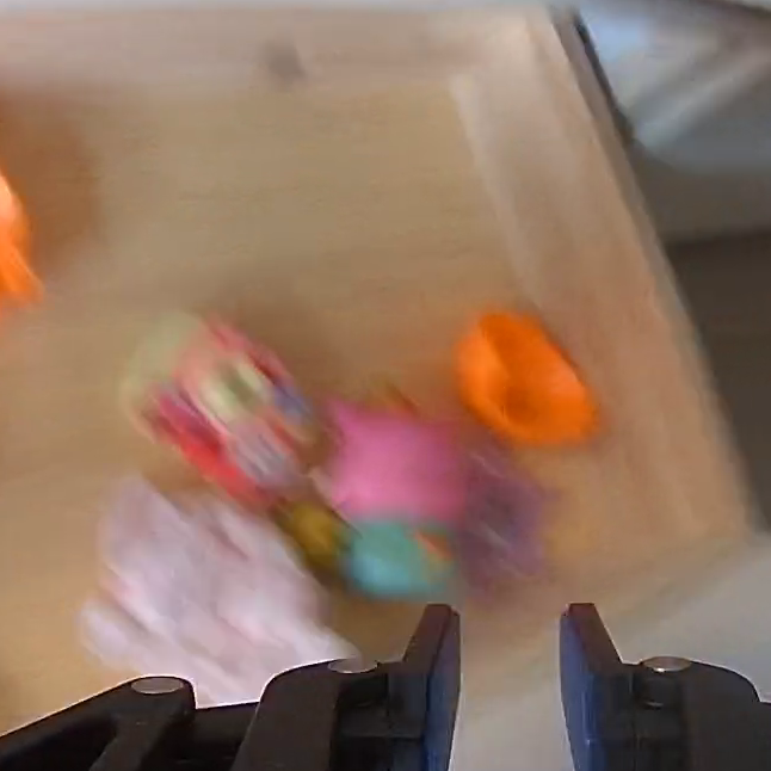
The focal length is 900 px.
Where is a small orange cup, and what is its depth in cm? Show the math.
Position in the image: (523, 376)
Edges: (468, 327), (575, 448)
Size in the image = sqrt((575 - 468)**2 + (448 - 327)**2) = 162 px
Physical size ~ 5.7 cm
Distance = focal length * physical size / size in the image = 900 * 5.7 / 162 = 31.7 cm
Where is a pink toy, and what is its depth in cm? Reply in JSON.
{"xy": [392, 477], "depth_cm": 27.0}
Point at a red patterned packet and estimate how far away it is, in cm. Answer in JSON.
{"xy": [230, 400], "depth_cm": 25.7}
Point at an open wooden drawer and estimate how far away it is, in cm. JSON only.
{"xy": [577, 197], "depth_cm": 33.7}
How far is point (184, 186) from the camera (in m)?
0.271
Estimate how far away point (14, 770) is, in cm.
7.2
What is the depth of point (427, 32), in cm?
31.8
